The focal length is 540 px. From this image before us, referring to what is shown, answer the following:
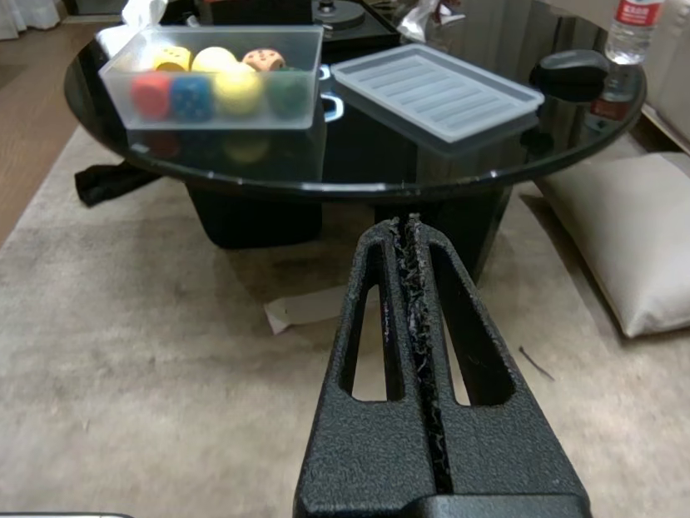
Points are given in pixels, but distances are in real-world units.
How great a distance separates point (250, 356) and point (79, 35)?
2.02 m

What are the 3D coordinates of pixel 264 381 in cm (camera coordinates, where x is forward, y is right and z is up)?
(88.8, -13.4, -20.0)

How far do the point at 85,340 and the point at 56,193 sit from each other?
1.776ft

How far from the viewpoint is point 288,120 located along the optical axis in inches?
26.46

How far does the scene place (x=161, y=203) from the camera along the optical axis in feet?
4.22

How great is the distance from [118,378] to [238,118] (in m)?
0.50

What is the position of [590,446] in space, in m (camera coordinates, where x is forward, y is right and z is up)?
(0.792, 0.365, -0.279)

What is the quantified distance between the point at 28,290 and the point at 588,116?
3.430 ft

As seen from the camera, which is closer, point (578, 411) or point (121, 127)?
point (121, 127)

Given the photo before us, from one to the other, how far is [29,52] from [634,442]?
2.41 meters

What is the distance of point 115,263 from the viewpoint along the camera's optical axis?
3.683 ft

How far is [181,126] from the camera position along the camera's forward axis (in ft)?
2.24

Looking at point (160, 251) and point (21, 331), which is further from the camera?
point (160, 251)

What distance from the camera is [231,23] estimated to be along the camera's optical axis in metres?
0.83

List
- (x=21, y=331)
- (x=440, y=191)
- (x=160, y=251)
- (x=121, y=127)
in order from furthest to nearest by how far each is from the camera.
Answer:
(x=160, y=251) > (x=21, y=331) > (x=121, y=127) > (x=440, y=191)

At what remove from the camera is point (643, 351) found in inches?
36.47

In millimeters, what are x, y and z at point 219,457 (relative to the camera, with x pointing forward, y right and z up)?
(784, -184, -289)

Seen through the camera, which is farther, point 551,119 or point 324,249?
point 324,249

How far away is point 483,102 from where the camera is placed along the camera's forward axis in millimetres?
732

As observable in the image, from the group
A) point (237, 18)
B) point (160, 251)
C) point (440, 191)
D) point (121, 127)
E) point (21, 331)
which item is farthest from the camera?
point (160, 251)

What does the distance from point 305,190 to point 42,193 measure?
1034 millimetres

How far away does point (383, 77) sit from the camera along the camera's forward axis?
79.8 cm

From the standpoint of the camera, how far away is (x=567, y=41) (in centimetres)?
91.5
